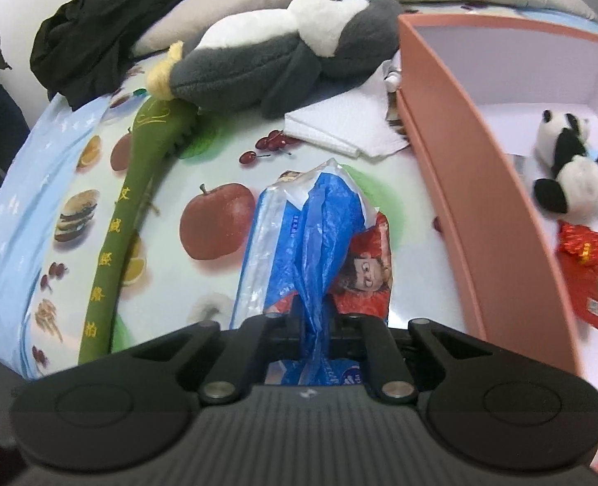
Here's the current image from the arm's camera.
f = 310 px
Comparing pixel (87, 214) and pixel (335, 41), the more distant object is pixel (87, 214).
The distance between the camera and pixel (401, 87) comes out to 26.8 centimetres.
Looking through the camera, pixel (323, 63) is about 30.1 centimetres away.
The distance between the lens and pixel (129, 195) is 29.4 centimetres.
Pixel (70, 136) has a depth from the camera of 47.3 centimetres.
